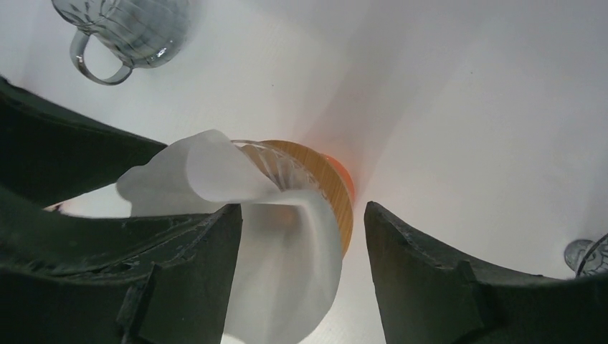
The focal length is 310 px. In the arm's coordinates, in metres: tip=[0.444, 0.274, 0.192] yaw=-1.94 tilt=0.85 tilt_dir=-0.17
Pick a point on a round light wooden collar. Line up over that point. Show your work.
Round light wooden collar: at (311, 159)
Where the gripper would land: (318, 195)
Gap right in the image ≈ -0.005 m
Gap up in the image ≈ 0.022 m
Image right, in the arm's axes = (cos(yaw), sin(yaw)) = (cos(-1.94), sin(-1.94)) = (-0.361, -0.933)
Image up, in the arm's axes = (-sin(yaw), cos(yaw)) = (0.933, -0.361)
Move = gap right * image right + gap up * image up = -0.005 * (-0.361, -0.933) + 0.022 * (0.933, -0.361) = (0.022, -0.003) m
Goal = tip + move = (0.444, 0.274) + (0.022, -0.003) = (0.466, 0.271) m
Distance to move = sqrt(0.022^2 + (-0.003)^2) = 0.022 m
Lined up before moving (within 0.02 m)? 0.022 >= 0.02, so no
